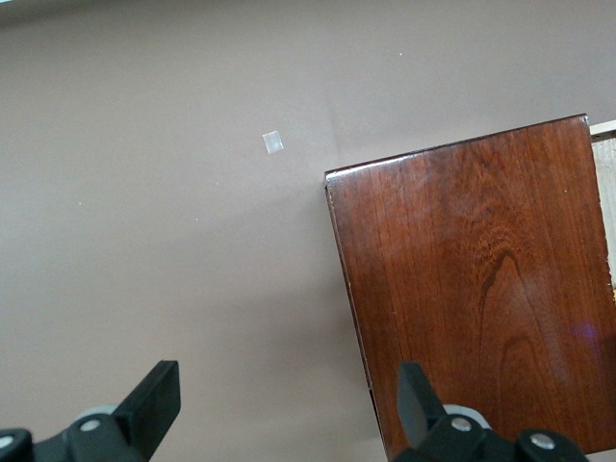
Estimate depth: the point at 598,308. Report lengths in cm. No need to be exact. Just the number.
37
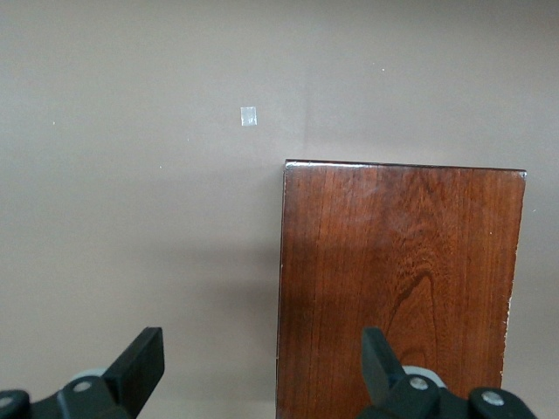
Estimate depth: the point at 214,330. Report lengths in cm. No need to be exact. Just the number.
58
